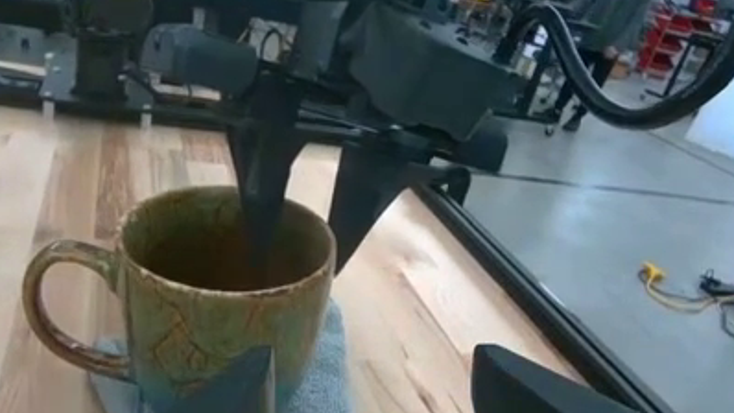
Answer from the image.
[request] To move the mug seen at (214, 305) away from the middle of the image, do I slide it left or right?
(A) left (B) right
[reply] A
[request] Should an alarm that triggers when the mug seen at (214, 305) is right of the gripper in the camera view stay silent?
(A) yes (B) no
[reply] A
